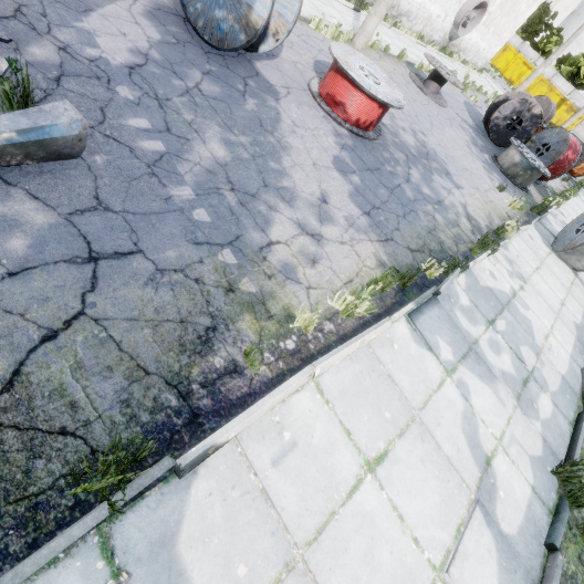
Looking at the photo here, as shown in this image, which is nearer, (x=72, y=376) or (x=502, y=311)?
(x=72, y=376)

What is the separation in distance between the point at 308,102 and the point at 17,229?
6051 millimetres

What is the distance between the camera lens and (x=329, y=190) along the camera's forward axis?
5.73m

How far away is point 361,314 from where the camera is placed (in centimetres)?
426

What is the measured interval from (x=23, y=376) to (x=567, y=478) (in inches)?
242

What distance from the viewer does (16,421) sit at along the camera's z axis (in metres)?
2.34

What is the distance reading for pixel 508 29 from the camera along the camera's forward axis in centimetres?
2494

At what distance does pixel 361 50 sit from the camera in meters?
11.8

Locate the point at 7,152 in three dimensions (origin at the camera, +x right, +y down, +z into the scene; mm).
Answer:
(-2370, -1178, 3020)

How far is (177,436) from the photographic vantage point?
2.75 m

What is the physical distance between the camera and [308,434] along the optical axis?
3277mm

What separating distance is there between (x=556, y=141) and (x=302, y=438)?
17.1 meters

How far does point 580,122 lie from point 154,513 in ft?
174

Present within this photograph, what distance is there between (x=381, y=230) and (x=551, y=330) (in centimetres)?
461

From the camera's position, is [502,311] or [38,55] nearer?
[38,55]

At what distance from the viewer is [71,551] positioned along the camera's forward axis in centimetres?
217

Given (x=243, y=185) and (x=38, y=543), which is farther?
(x=243, y=185)

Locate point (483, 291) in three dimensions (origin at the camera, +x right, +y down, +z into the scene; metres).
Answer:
(3.70, -0.02, 6.64)

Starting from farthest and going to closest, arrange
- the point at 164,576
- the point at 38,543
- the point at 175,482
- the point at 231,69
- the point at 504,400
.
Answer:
the point at 231,69
the point at 504,400
the point at 175,482
the point at 164,576
the point at 38,543

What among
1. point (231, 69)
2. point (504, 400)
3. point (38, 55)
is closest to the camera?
point (38, 55)

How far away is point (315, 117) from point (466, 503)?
6.74m

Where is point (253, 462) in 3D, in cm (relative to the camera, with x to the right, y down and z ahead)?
(-30, 135, 291)

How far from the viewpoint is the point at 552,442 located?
513 centimetres
